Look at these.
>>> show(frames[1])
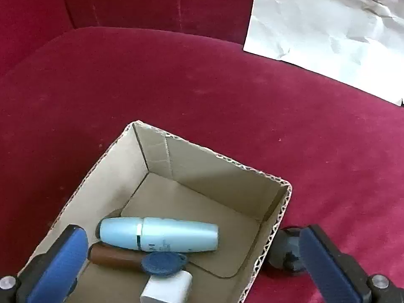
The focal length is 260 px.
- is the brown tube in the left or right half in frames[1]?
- Left.
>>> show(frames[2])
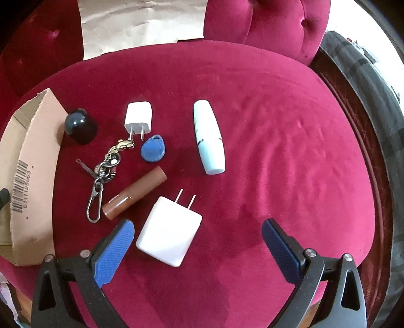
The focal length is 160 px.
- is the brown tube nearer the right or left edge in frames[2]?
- Left.
